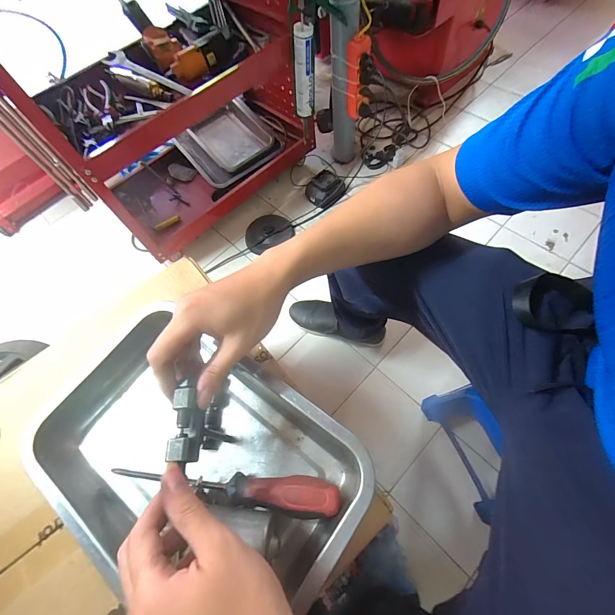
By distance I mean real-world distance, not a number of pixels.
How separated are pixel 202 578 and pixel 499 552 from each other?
10.70 inches

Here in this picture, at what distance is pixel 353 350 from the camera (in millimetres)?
829

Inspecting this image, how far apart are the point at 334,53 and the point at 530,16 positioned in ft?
3.340

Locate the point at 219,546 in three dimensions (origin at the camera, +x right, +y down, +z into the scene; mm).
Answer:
(-54, 146, 194)

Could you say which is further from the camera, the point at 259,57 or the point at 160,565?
the point at 259,57

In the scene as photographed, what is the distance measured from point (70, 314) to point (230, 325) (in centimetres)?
108.1

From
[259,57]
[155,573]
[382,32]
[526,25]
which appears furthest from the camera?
[526,25]

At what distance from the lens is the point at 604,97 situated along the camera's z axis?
20.7 cm

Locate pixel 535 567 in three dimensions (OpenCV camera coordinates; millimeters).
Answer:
(196, 224, 273)

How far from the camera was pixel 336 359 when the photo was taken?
83.0cm

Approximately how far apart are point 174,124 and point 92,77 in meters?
0.263

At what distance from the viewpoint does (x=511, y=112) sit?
10.68 inches

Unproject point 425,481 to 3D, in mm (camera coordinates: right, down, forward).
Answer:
(259, 381, 693)

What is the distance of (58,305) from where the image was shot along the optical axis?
3.497ft

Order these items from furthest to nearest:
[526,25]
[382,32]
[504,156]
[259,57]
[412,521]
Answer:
[526,25] > [382,32] > [259,57] > [412,521] > [504,156]

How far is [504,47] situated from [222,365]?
1.591 m

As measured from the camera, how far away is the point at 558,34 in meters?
1.218

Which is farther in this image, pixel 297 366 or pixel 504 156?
pixel 297 366

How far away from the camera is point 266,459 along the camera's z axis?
0.325 m

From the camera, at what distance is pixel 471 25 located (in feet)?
3.397

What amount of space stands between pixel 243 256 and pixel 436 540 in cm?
85.8

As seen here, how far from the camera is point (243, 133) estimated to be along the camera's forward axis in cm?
106.5

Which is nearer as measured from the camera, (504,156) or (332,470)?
(504,156)
